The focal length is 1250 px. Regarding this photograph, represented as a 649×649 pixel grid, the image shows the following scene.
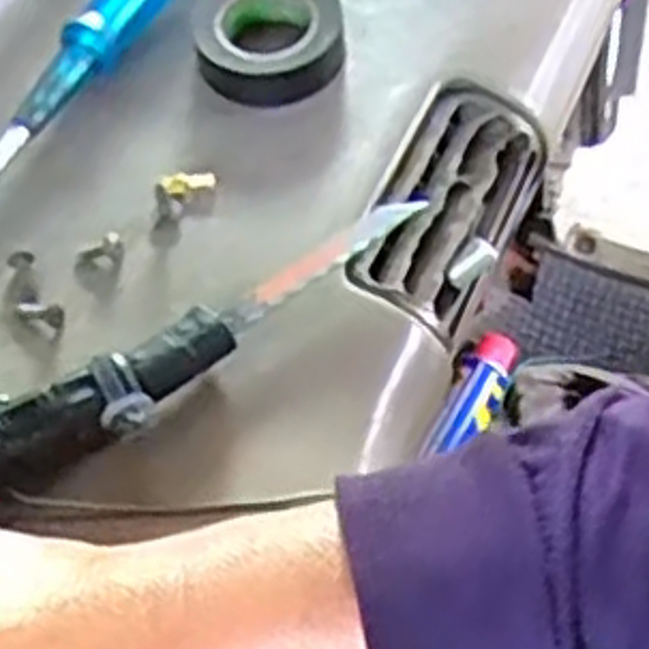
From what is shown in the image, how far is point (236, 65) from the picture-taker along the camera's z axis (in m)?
0.449

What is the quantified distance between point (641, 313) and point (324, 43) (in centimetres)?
67.9

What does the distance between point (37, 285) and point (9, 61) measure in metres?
0.106

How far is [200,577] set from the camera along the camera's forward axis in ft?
0.981

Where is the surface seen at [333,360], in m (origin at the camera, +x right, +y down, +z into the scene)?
(0.003, 0.012, 0.407)

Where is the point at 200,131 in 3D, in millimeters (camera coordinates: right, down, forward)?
(-42, -66, 449)

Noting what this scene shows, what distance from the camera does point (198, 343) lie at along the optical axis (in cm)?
38.4

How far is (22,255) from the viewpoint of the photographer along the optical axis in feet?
1.394

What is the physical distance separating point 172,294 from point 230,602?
0.479 feet

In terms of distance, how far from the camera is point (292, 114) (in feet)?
1.479

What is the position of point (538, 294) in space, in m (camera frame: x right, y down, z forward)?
(0.185, -0.026, 1.072)

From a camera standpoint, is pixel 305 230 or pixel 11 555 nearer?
pixel 11 555

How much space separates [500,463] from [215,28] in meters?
0.219

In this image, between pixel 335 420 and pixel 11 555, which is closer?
pixel 11 555

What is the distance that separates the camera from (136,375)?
378 mm

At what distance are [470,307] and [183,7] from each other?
15.5cm

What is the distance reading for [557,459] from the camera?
302 mm

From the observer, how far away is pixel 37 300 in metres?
0.419

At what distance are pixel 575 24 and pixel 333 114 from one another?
115mm

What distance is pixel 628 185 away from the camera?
1809mm
